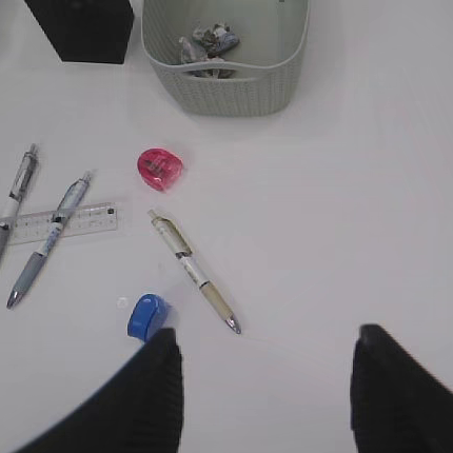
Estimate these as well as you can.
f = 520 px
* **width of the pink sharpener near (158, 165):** 1.7 inches
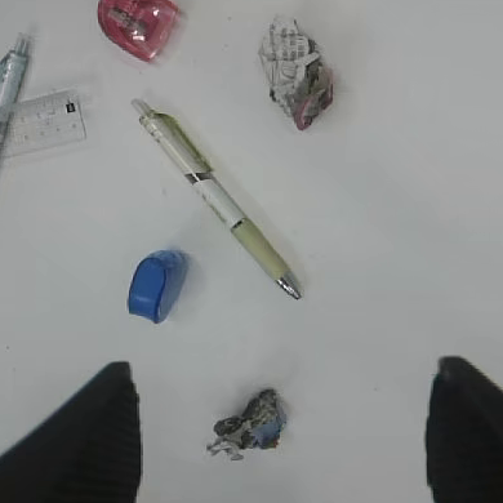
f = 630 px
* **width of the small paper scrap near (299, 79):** 1.4 inches
